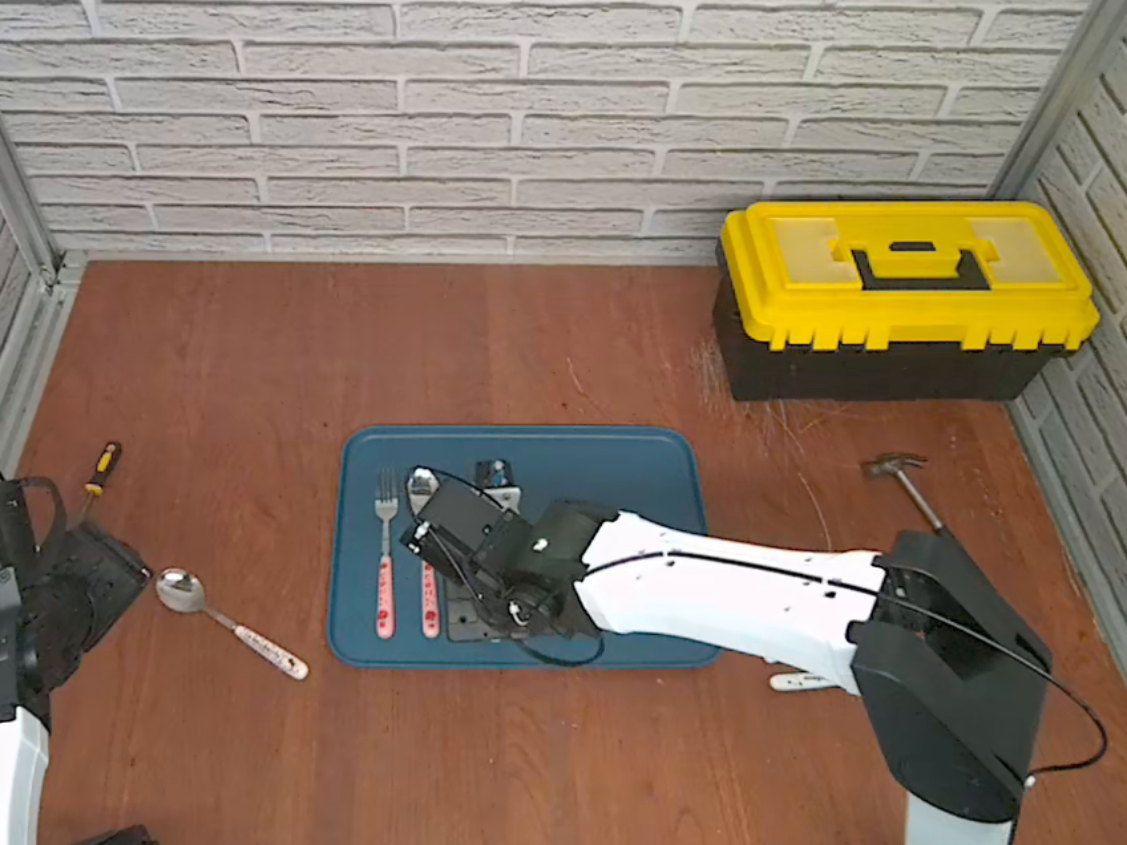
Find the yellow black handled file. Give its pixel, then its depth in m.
(110, 451), 1.035 m
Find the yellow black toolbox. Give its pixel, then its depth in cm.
(811, 299), 97.6 cm
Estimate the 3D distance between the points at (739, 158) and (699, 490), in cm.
40.8
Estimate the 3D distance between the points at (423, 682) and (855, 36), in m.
0.796
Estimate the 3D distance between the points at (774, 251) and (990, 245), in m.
0.230
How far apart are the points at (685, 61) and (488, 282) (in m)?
0.352
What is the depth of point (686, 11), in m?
0.999
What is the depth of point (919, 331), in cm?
97.5
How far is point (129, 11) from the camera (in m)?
1.002
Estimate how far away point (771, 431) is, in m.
1.076
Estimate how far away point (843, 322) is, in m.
0.972
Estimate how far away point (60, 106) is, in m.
1.094
